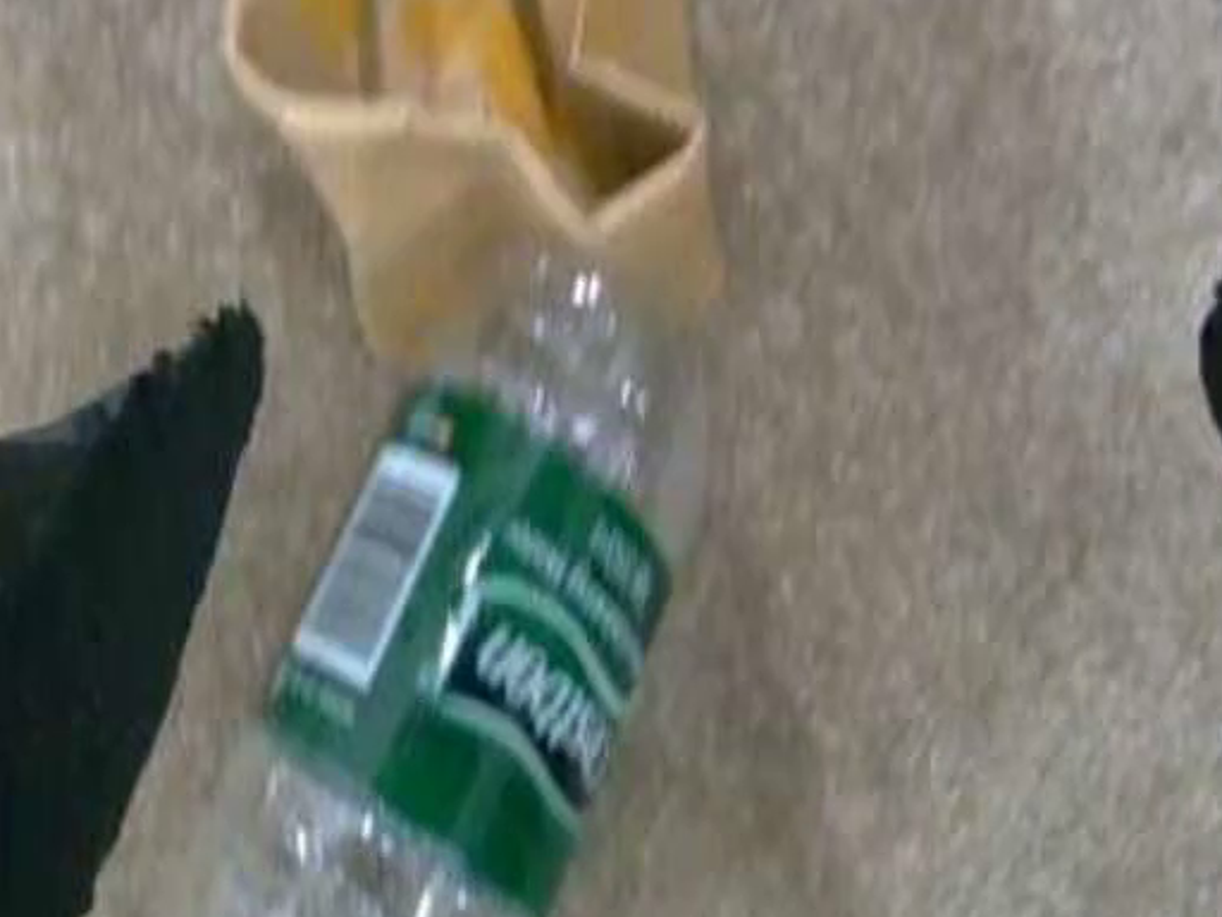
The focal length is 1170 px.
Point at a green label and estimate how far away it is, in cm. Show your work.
Position in the image: (490, 598)
Edges: (326, 569), (626, 710)
Span in the image = sqrt((626 - 326)^2 + (710 - 569)^2) = 331 px
Actual span: about 5.6 cm
Distance = focal length * actual span / span in the image = 1170 * 5.6 / 331 = 19.8 cm
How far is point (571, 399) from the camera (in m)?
0.212
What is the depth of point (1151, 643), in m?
0.281
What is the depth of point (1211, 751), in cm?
27.5
